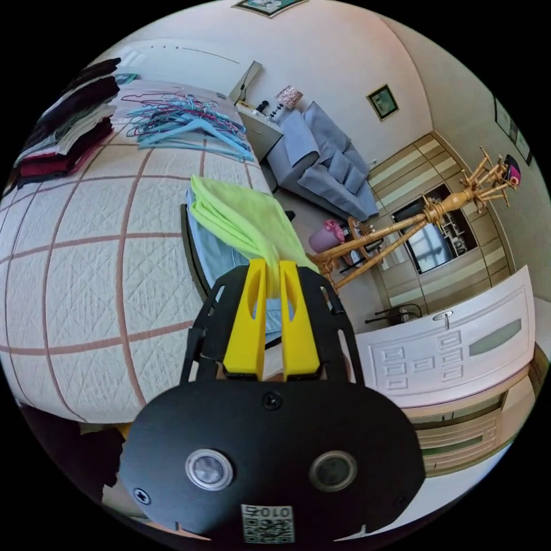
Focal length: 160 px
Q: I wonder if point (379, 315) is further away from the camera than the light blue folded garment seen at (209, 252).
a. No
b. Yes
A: b
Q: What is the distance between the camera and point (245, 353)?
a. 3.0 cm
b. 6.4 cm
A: b
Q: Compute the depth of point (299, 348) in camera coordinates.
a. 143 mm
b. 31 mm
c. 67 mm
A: c
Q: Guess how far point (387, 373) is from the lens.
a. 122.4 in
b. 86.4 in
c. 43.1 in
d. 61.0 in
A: c
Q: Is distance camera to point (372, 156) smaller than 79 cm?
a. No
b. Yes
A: a
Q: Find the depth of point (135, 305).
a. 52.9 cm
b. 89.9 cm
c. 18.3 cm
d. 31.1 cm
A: c
